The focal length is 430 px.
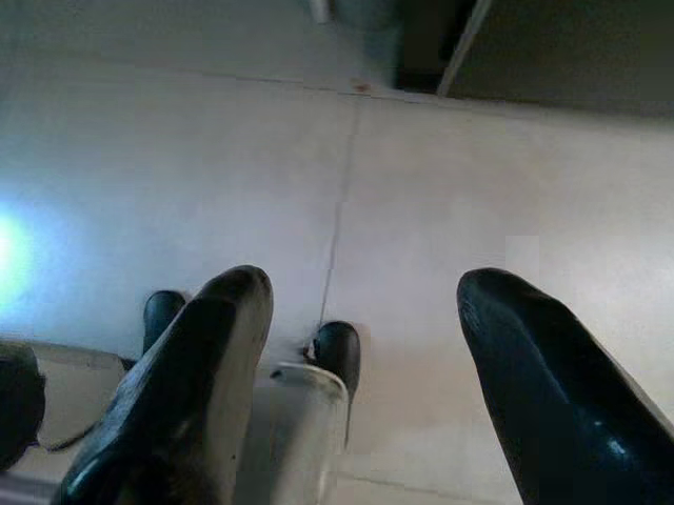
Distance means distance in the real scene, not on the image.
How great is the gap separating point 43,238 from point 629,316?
90.4 centimetres

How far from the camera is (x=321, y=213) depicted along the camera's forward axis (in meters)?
0.645

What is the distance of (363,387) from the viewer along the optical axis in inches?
24.48

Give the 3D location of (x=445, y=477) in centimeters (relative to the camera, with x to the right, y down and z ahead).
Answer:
(15.6, 32.9, 60.8)

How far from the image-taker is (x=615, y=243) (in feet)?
2.063

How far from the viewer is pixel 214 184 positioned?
0.658m

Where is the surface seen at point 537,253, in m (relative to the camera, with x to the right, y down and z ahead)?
(0.298, 0.007, 0.630)

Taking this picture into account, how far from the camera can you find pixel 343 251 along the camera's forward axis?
0.641m

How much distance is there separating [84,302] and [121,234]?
0.399 feet

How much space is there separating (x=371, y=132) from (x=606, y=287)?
0.419 meters

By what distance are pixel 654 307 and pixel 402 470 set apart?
439 millimetres

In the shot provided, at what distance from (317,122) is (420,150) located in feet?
0.538

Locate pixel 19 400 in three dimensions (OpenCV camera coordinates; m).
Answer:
(-0.215, 0.103, 0.286)

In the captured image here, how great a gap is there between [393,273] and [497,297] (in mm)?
556

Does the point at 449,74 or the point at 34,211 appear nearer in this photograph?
the point at 449,74

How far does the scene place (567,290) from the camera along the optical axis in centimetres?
62.5

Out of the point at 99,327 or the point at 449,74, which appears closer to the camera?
the point at 449,74

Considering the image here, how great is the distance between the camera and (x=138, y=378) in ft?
0.201

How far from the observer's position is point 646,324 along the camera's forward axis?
61.9 centimetres

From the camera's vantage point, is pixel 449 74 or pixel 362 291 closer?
pixel 449 74

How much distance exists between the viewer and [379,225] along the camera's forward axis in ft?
2.104
